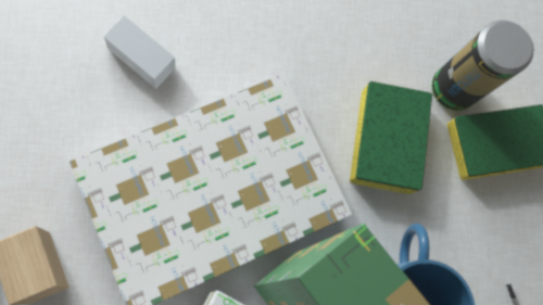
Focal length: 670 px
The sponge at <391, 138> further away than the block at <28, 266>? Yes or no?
Yes.
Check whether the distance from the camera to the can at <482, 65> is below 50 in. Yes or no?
Yes.
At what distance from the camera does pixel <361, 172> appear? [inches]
27.1 in.
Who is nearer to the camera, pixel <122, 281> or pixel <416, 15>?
Pixel <122, 281>.
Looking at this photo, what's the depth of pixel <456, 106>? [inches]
28.8 in.
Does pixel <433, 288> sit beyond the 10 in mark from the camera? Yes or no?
Yes.
